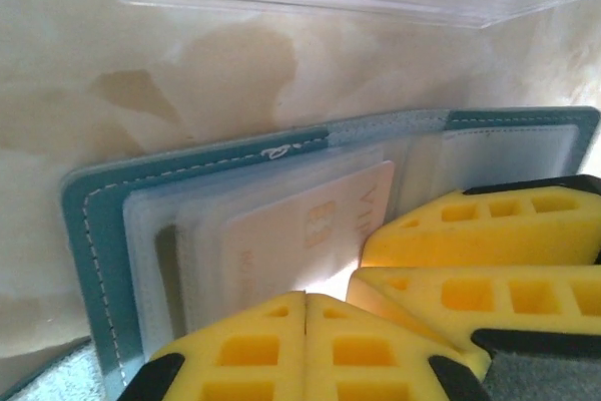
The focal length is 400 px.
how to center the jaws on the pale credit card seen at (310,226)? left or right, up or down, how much Correction is 0.1 cm to the right and 1.8 cm up.
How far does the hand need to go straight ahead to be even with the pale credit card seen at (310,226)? Roughly 1.0 cm ahead of the tips.
